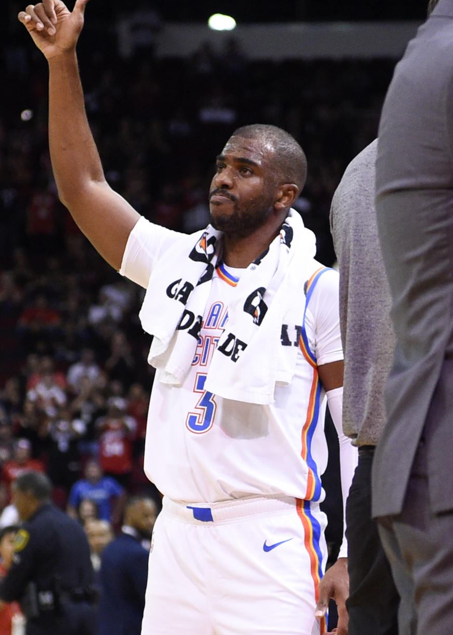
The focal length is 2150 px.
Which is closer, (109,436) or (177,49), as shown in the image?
(109,436)

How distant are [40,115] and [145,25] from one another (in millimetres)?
3807

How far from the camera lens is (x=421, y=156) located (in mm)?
3567

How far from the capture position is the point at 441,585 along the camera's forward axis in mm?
3372

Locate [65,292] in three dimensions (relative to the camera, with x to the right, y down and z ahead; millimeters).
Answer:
(-2325, -361, 31050)

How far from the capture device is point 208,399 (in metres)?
6.48

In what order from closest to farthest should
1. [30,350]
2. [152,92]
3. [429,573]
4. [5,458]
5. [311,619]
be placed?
[429,573]
[311,619]
[5,458]
[30,350]
[152,92]

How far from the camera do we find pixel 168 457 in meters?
6.42

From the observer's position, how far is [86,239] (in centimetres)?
3297

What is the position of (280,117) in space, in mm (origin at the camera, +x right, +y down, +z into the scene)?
(936, -3440, 37039)

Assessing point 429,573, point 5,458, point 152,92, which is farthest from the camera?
point 152,92

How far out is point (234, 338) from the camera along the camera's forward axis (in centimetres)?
648

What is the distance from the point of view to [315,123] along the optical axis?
37.1m

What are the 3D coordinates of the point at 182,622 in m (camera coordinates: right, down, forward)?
(-0.13, 0.88, 6.19)

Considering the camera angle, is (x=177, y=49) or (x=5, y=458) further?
(x=177, y=49)

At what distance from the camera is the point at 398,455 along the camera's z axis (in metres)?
3.50

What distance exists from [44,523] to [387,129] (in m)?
10.7

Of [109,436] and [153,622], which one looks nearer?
[153,622]

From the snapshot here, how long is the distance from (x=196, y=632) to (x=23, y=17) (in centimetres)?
197

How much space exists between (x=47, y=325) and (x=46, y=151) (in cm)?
713

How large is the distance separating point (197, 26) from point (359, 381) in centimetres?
3623

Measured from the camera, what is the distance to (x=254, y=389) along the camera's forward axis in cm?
630

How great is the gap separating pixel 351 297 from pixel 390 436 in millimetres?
1275
